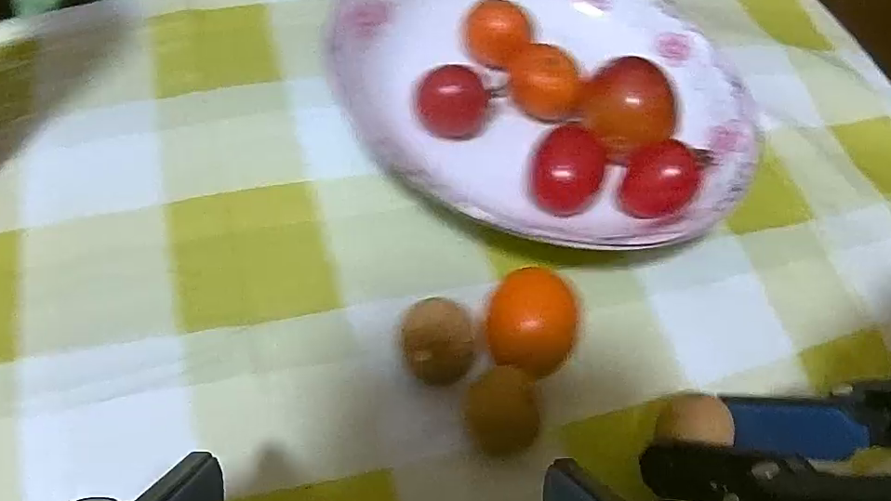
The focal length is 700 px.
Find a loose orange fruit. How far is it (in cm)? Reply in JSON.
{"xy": [532, 320], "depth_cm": 20.8}
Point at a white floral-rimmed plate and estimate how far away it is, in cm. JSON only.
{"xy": [716, 73], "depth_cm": 27.4}
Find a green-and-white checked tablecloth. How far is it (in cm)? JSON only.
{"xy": [93, 278], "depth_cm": 22.3}
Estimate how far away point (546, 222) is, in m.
0.244
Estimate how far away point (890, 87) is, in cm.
32.9
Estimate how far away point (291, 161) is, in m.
0.259
